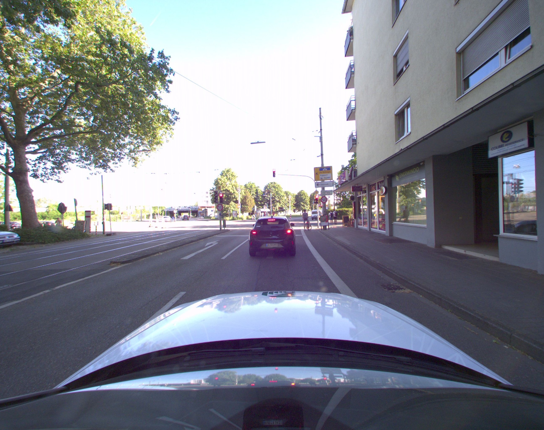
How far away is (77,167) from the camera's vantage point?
2276 centimetres

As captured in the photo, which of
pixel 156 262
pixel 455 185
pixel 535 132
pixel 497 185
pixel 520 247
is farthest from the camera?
pixel 455 185

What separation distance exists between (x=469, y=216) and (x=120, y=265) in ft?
37.6

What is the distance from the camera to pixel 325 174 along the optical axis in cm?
1747

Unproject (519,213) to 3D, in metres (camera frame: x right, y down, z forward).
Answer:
(5.34, -0.02, 4.46)

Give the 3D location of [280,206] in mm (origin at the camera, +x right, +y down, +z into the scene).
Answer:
(1960, -2745, 78082)

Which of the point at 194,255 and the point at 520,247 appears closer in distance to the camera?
the point at 520,247

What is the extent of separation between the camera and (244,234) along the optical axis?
15641 millimetres

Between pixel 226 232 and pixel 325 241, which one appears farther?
pixel 226 232

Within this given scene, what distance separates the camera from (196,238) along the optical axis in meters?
12.1

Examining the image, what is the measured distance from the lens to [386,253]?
6.58m

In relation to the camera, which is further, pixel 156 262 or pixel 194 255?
pixel 194 255

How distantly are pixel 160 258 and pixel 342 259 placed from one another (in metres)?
6.23

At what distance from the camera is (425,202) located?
24.1 ft

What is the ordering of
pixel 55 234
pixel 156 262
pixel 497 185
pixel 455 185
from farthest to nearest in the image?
pixel 55 234, pixel 455 185, pixel 156 262, pixel 497 185

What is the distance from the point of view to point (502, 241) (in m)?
4.83

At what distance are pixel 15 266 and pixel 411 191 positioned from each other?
15.3m

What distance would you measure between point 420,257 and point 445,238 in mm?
2106

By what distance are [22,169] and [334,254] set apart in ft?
69.3

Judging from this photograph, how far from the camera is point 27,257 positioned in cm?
809

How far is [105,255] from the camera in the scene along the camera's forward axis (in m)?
8.02

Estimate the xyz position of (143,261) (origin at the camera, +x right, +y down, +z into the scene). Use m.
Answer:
(-4.39, 1.55, 6.75)

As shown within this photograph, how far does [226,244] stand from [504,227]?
9925mm
